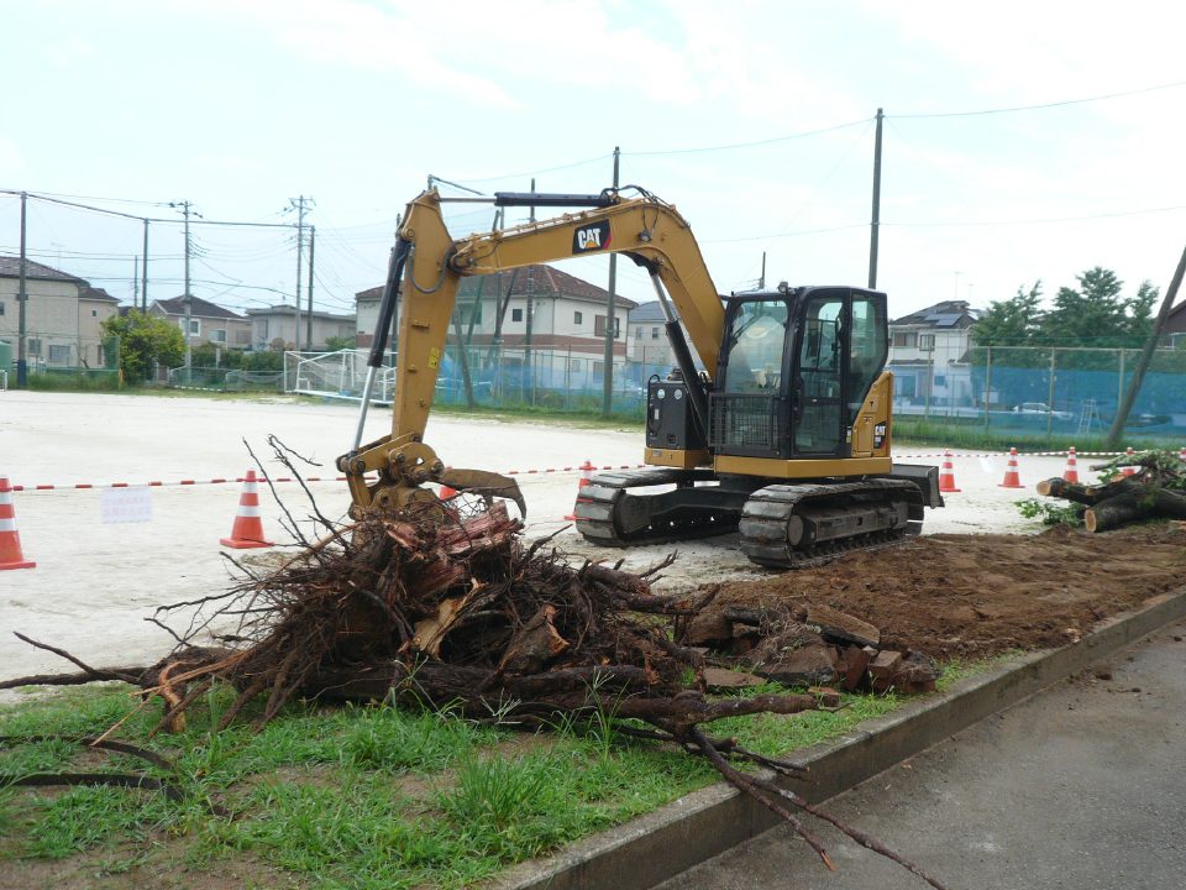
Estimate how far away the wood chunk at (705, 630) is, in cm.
623.4
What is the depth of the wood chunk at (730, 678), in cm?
548.8
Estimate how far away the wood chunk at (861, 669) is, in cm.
578.1
